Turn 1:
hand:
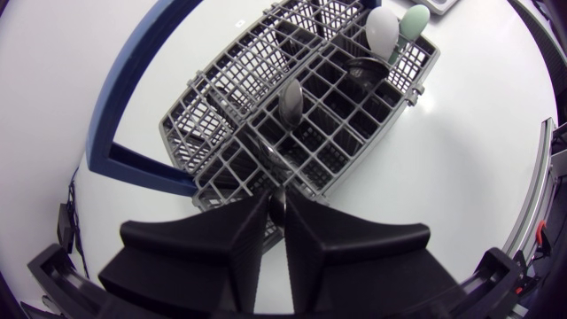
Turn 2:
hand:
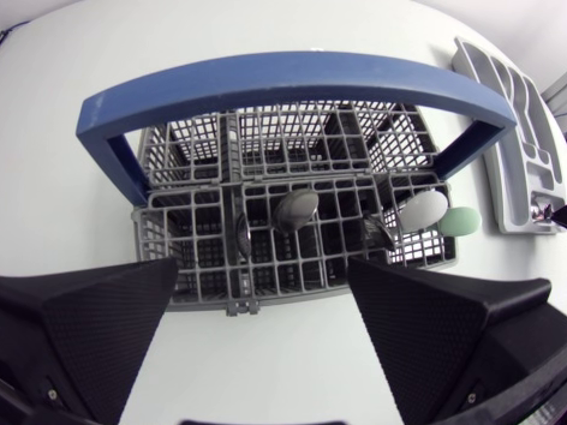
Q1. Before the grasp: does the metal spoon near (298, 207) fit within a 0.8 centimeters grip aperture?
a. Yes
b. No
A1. b.

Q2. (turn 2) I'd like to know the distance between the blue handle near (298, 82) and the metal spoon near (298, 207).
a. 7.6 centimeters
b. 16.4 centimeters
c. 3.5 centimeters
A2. a.

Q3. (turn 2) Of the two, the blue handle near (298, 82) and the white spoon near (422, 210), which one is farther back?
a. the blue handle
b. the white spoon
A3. b.

